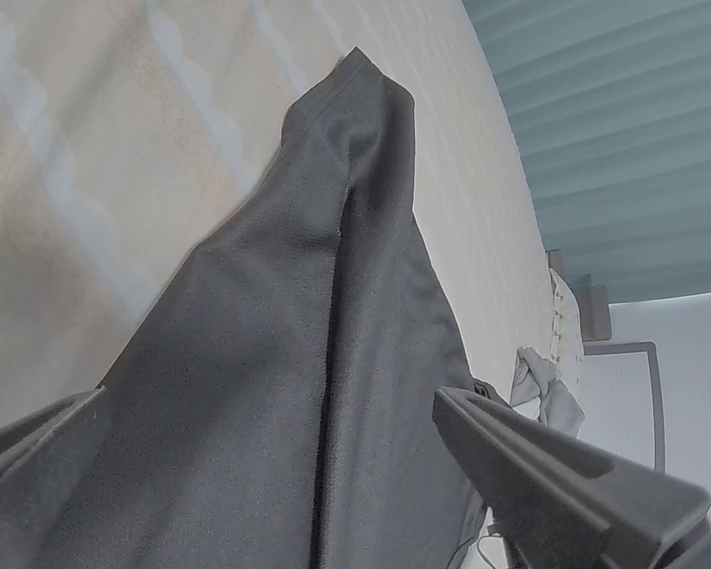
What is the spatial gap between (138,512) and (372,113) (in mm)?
265

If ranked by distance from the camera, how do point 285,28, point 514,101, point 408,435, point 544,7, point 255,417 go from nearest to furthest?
point 255,417
point 285,28
point 408,435
point 544,7
point 514,101

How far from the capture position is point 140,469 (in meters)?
0.10

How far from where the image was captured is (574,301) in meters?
1.38

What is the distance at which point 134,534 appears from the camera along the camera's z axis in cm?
9.8

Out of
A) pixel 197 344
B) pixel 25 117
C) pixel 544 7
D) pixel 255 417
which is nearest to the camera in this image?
pixel 25 117

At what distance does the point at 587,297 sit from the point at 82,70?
210.4 cm

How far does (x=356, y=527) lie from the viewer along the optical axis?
0.21 metres

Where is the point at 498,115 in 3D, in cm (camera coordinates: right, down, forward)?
(40.2, -43.3, 87.6)

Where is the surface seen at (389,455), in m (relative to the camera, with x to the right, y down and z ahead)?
(0.027, 0.120, 0.244)

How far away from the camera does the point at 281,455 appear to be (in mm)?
162

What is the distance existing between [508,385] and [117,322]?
0.63m

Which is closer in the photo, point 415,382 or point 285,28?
point 285,28

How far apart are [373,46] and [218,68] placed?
0.20m

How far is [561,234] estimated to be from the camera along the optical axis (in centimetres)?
161.8

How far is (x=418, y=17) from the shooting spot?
0.43 m

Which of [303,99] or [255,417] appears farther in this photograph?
[303,99]

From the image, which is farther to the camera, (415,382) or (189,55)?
(415,382)

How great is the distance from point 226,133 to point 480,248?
0.42 m

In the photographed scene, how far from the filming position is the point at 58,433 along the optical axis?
0.196 ft

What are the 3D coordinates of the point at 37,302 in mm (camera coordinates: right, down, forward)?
(-98, 10, 82)

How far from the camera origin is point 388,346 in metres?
0.24

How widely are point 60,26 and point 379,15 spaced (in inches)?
12.97
